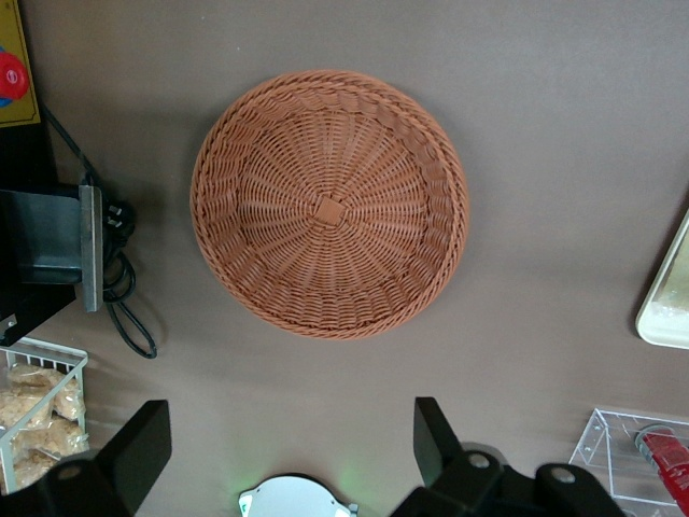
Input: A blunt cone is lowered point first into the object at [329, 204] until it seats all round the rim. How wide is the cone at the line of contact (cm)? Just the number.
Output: 27.3
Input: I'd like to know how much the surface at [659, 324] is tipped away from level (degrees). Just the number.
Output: 2
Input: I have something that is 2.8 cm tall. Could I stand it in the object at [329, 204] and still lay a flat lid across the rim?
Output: yep
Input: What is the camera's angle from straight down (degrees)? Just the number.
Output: 24
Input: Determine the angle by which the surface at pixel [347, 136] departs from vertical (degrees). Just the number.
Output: 88
